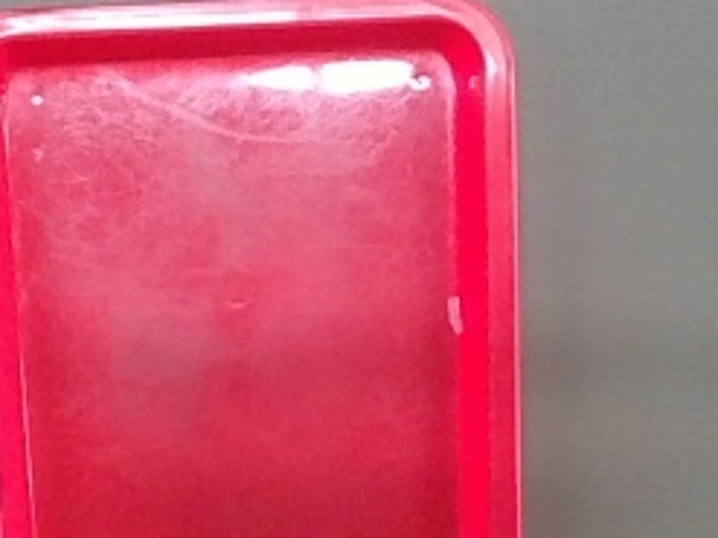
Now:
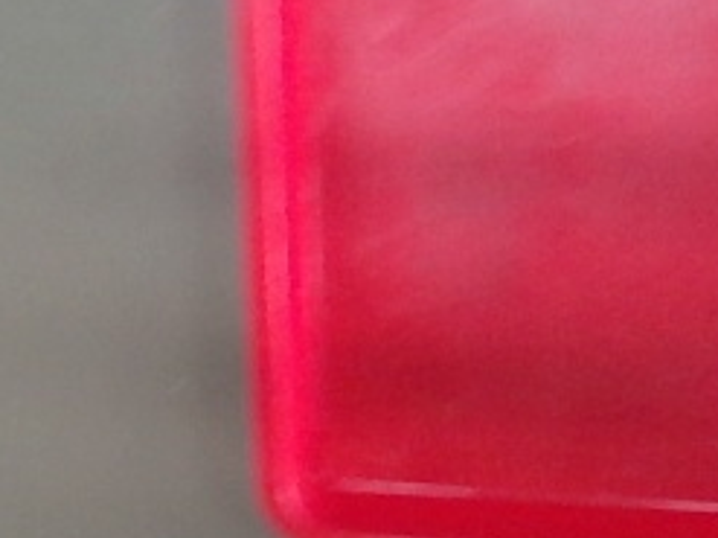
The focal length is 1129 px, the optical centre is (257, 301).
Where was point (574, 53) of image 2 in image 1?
[237, 233]
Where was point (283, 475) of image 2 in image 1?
out of view
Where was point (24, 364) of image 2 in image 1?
out of view
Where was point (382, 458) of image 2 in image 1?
out of view
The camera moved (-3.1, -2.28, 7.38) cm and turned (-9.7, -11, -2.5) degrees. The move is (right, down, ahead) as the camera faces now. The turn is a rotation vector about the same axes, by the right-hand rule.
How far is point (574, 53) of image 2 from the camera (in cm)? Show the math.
Same point in image 1: (237, 233)
Lens distortion: small
Without the rotation = (237, 233) rotated by (9.7, 11, 2.5) degrees = (466, 38)
Parallax in x = 466 − 574 = -108 px
Pixels from centre = 466 − 257 = 209 px
Depth = (focal length × move right − pixels from centre × move ahead) / parallax = (1129 × (-3.1) − 209 × 7.38) / (-108) = (-3499.9 − 1542.42) / (-108) = -5042.32 / (-108) = 46.7 cm
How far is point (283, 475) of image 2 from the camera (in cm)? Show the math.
Same point in image 1: out of view, so can't triangulate
Depth by eye ≈ 51.8 cm
